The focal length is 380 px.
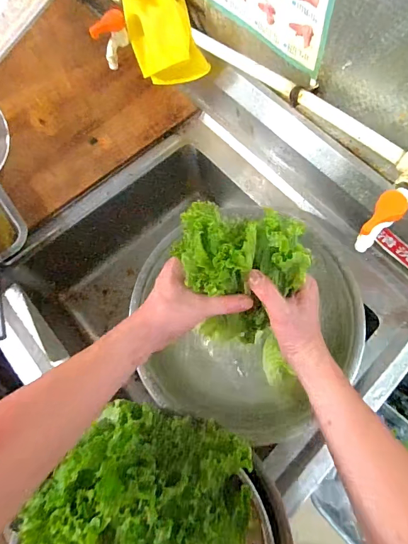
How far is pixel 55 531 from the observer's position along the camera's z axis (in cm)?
43.2

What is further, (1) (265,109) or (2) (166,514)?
(1) (265,109)

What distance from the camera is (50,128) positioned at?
732 mm

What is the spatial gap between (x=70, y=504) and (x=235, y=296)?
26.6 centimetres

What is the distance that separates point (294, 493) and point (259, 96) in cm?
60.4

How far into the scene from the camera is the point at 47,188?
70.7 cm

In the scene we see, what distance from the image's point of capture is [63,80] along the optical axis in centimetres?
76.3

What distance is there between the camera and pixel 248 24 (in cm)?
53.8

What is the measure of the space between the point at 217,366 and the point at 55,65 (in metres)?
0.69

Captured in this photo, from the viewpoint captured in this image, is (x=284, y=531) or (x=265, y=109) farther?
(x=265, y=109)

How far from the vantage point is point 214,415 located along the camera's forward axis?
1.992 ft

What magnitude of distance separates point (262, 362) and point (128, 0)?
643 mm

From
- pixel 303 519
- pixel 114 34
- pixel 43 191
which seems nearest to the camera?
pixel 114 34

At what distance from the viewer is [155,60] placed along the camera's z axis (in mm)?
606

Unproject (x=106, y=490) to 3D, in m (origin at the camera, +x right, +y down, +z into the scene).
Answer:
(-0.091, 0.204, 0.412)

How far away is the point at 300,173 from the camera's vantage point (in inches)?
26.15

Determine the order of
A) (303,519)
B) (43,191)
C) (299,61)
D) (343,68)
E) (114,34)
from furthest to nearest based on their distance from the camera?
(303,519) → (43,191) → (114,34) → (299,61) → (343,68)

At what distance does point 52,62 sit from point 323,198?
0.63 meters

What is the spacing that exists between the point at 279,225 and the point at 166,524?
12.63 inches

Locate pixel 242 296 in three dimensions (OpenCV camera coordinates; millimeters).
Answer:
(47, 26, 456)

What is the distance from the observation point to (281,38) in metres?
0.51

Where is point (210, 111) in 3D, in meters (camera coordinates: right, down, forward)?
(0.014, -0.334, 0.750)

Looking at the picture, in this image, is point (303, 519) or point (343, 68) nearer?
point (343, 68)
